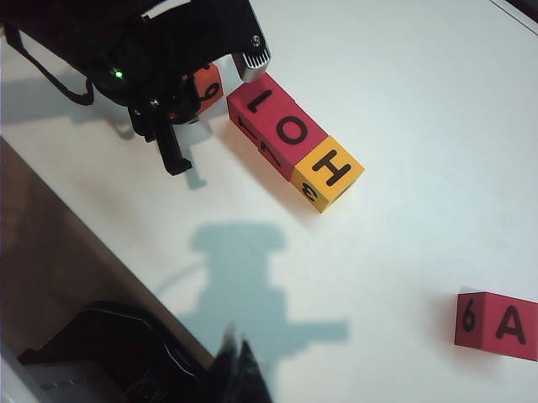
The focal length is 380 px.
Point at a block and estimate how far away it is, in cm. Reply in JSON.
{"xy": [498, 323], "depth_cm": 33.9}
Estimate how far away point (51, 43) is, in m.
0.214
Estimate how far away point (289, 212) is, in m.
0.410
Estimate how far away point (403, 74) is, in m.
0.461
